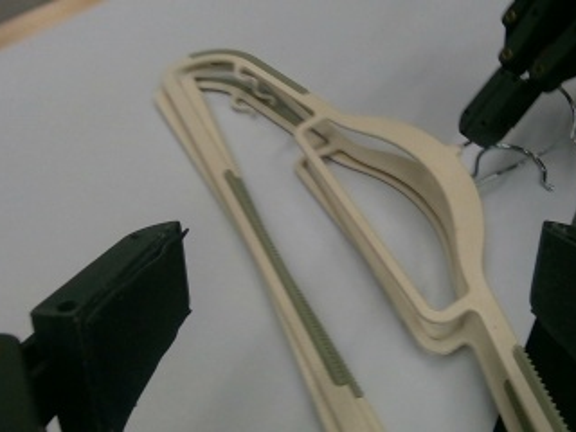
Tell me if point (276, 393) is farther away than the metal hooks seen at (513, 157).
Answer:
no
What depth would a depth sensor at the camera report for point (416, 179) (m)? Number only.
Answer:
0.249
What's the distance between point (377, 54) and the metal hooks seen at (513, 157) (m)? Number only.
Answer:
0.156
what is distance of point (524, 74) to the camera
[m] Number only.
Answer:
0.203
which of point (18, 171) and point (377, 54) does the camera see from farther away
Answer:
point (377, 54)
